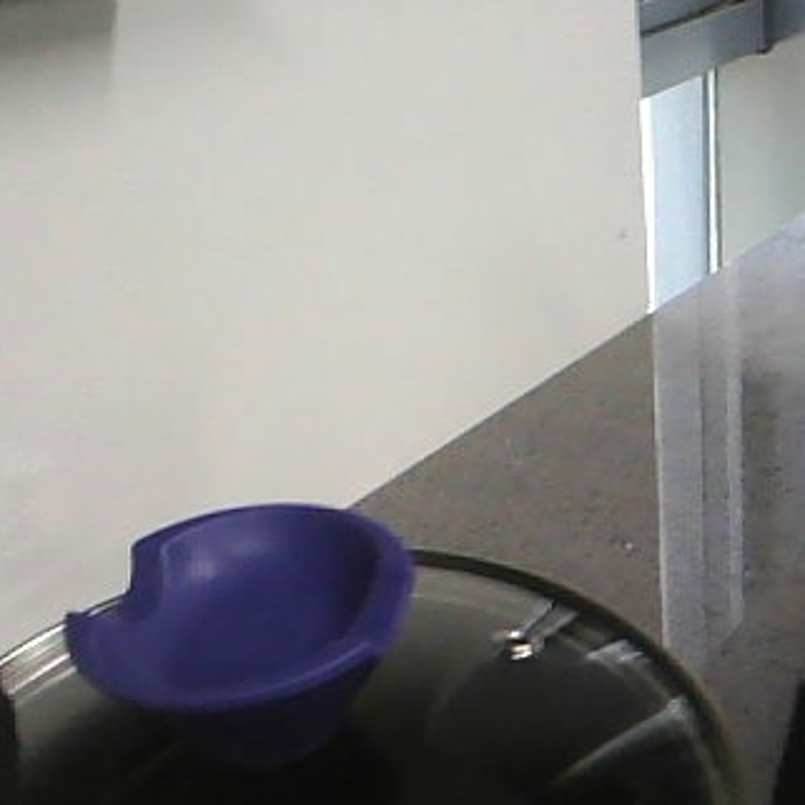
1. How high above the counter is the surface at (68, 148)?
222 mm.
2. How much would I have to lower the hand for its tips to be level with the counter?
241 mm.
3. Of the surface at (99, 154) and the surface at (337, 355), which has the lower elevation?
The surface at (337, 355).
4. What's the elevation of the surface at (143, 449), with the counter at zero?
91 mm.
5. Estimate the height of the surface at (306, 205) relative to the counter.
166 mm.
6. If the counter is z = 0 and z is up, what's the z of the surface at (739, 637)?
0 mm.
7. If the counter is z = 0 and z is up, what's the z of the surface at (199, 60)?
241 mm.
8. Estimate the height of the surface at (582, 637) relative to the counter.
152 mm.
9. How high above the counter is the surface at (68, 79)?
246 mm.
